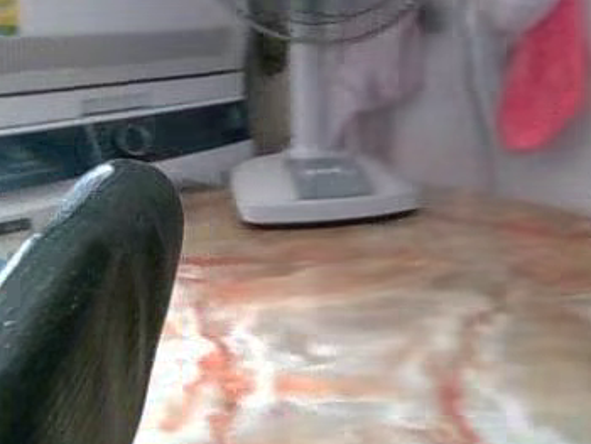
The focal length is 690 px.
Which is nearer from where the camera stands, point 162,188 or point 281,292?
point 162,188

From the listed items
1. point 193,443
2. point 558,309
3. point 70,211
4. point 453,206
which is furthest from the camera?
point 453,206

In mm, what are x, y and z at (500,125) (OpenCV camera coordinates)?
(313, -146, 1017)

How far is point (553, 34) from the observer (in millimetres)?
961

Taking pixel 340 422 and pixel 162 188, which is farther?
pixel 340 422

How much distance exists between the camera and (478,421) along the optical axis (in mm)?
463

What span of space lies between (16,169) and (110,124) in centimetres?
16.7

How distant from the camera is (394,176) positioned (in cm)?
91.7

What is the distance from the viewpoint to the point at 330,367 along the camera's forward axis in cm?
54.1

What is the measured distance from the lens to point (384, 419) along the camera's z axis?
0.472 meters

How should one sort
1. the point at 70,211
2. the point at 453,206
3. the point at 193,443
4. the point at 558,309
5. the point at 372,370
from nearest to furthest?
the point at 70,211
the point at 193,443
the point at 372,370
the point at 558,309
the point at 453,206

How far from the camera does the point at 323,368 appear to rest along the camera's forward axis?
1.767 feet

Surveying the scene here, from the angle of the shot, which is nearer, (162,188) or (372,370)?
(162,188)

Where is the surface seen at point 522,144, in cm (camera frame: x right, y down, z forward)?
(33.8, -11.5, 99.3)

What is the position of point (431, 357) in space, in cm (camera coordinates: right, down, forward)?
(10.9, 10.6, 54.8)

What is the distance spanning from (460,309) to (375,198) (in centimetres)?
26.5

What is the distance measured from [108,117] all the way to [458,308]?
71.8 cm

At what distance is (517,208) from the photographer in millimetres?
917

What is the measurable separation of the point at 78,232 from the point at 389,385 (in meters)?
0.460

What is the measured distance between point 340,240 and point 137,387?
29.09 inches

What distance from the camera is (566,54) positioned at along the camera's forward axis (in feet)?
3.146

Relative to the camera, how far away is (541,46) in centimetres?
97.3

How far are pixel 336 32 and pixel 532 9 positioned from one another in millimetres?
312
